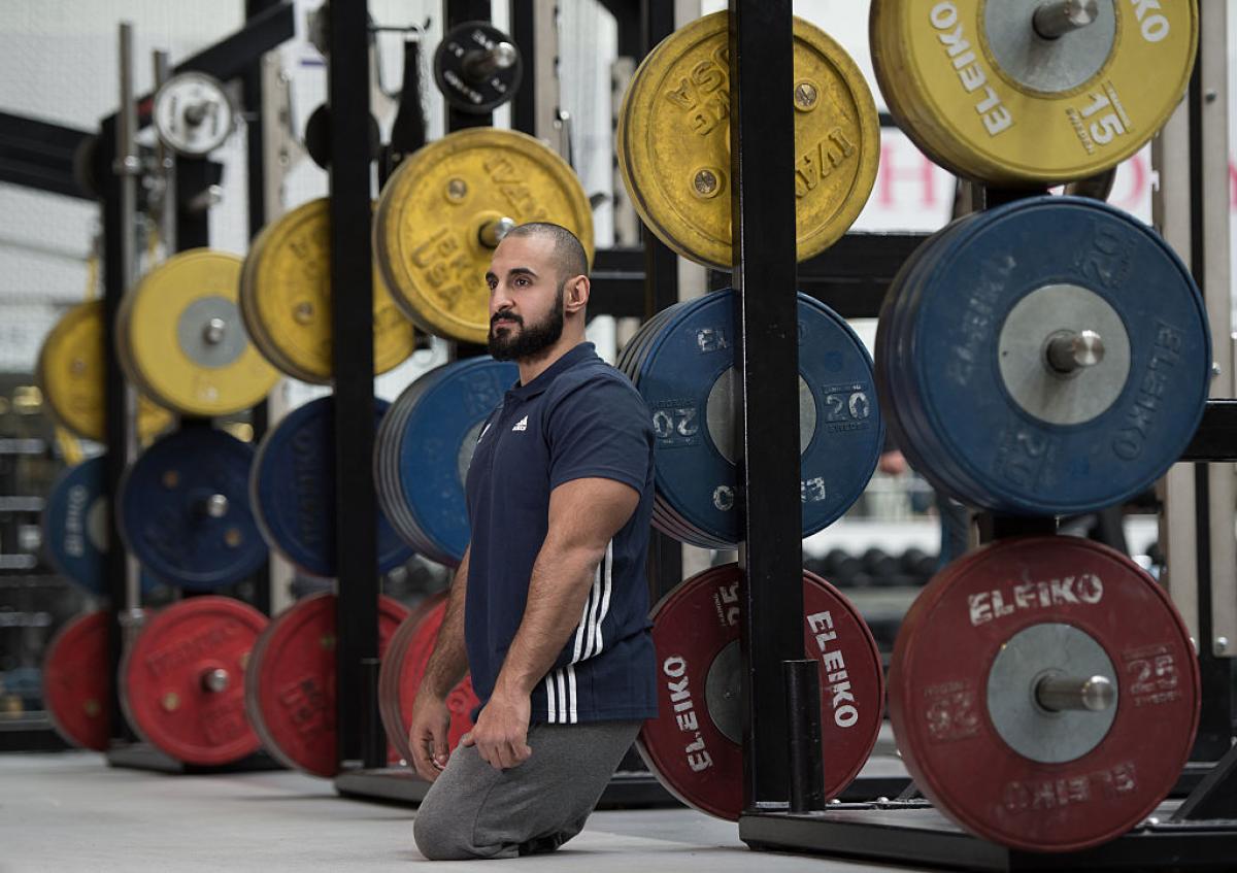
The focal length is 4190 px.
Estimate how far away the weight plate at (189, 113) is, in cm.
1464.1
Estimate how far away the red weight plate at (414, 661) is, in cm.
989.8
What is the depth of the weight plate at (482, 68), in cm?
1021.9
